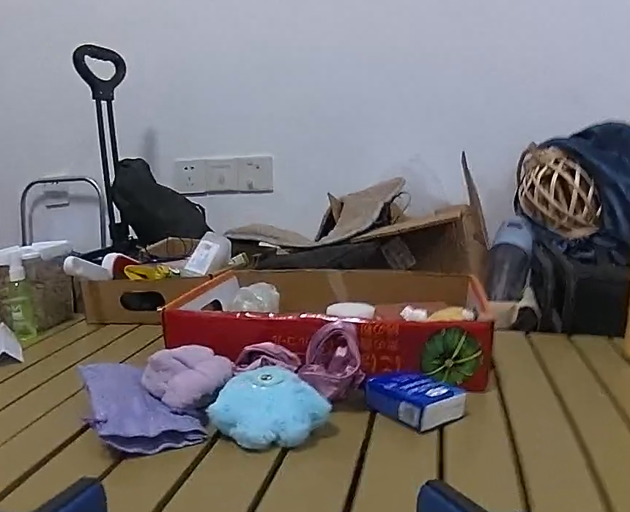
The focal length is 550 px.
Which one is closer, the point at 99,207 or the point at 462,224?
the point at 462,224

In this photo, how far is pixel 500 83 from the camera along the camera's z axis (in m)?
1.15

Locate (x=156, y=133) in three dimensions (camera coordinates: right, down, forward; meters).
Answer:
(-0.394, -0.323, 1.334)

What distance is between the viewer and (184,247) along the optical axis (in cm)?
103.1

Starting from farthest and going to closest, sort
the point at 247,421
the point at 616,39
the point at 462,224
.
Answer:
the point at 616,39
the point at 462,224
the point at 247,421

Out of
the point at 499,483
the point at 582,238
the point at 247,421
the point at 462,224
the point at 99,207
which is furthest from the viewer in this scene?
the point at 99,207

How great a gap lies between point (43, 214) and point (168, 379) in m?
1.22

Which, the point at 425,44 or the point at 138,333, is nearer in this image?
the point at 138,333

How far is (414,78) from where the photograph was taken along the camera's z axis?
119.0 cm

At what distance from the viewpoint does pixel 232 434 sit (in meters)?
0.39

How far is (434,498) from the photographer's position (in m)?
0.12

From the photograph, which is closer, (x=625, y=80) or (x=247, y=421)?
(x=247, y=421)

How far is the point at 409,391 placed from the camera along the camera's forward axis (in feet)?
1.40

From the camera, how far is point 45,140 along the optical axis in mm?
1391

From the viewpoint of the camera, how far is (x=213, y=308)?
669 mm

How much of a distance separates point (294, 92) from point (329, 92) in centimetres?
8.3

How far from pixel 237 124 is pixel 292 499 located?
43.06 inches

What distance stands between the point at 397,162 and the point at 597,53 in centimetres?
56.4

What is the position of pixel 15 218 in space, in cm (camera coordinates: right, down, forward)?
(-87.2, -14.2, 144.2)

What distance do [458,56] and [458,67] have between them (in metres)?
0.03

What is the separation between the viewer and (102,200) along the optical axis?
52.75 inches

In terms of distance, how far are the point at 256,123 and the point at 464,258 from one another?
65.4cm

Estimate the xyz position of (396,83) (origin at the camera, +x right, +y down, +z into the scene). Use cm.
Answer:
(18.9, -39.9, 120.0)
